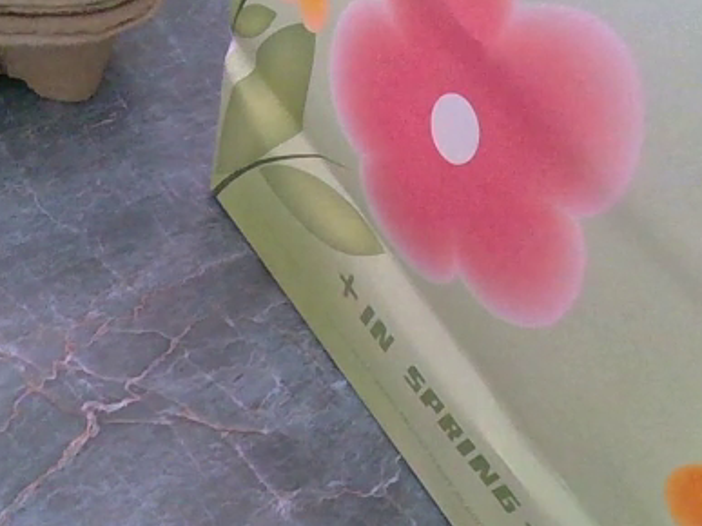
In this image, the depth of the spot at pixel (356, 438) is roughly 189 millimeters.
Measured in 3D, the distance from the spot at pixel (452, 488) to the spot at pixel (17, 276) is 130 millimeters.
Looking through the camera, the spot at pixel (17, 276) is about 194 millimeters away.
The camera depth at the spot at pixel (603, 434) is 132 millimeters.
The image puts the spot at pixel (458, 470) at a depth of 169 millimeters.
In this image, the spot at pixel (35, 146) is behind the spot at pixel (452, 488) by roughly 51 millimeters.
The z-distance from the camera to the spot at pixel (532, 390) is 143 millimeters.
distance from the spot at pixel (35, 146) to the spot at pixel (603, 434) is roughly 186 millimeters
